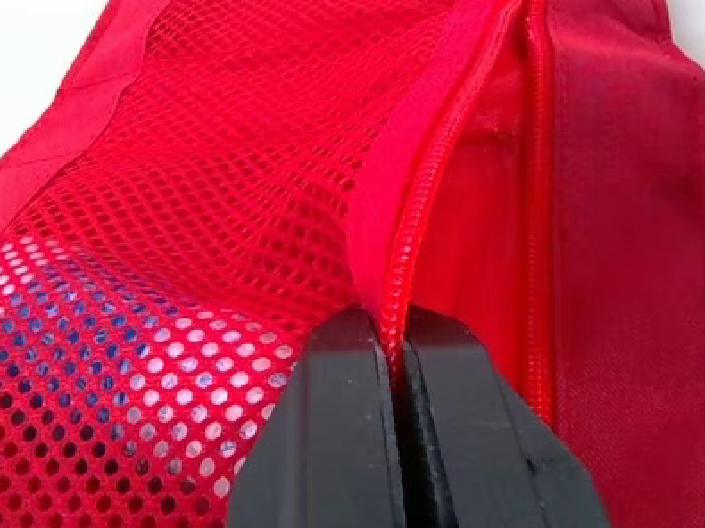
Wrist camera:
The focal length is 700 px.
- How far does the point at (691, 8) lie from the point of view of this shot (m)? A rough figure will do. Format: JSON
- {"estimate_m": 0.19}
- The point at (473, 386) or the point at (9, 297): which one is farther away from the camera? Format: JSON
- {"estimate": "point at (9, 297)"}
- How far off is the point at (434, 482) from whoever took this picture (m)? A rough figure will do. Format: JSON
- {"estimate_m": 0.06}
